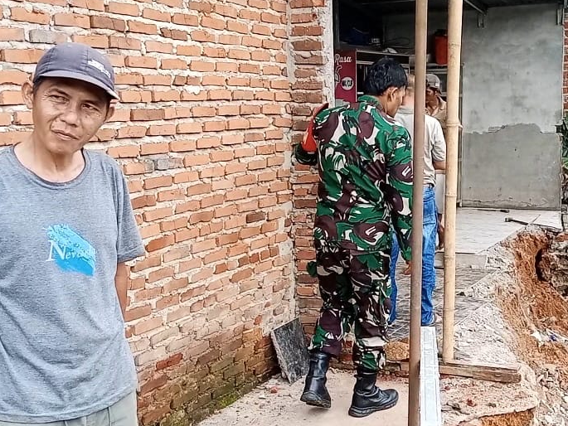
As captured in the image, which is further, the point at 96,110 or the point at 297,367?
the point at 297,367

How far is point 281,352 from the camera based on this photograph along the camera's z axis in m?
4.70

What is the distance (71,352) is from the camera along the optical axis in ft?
6.72

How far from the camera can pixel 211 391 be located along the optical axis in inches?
166

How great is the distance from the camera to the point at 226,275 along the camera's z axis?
14.2 ft

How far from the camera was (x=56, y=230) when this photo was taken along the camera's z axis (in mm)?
2025

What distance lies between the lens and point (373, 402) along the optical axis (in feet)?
13.1

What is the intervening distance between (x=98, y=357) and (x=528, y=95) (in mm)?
9338

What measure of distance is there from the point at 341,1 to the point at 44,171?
26.6 ft

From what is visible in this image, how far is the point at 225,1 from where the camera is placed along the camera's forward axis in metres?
4.24

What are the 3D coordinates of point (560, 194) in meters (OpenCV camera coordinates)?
(4.00, -0.27, 10.28)

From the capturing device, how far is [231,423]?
161 inches

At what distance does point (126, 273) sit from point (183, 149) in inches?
65.6

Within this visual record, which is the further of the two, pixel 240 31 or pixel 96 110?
pixel 240 31

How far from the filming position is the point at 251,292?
4.56 meters

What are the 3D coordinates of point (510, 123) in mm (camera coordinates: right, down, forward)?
(3292, -1316, 10409)

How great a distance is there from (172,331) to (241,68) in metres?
1.58

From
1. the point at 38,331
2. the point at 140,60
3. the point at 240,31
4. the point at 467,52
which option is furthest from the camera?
the point at 467,52

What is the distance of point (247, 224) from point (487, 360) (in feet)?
6.13

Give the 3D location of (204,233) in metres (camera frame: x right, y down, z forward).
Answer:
(-0.43, 0.11, 4.14)

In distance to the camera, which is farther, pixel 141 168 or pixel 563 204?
pixel 563 204

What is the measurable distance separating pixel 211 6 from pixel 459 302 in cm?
326

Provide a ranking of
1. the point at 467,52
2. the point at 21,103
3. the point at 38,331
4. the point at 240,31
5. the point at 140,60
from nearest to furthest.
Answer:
the point at 38,331, the point at 21,103, the point at 140,60, the point at 240,31, the point at 467,52
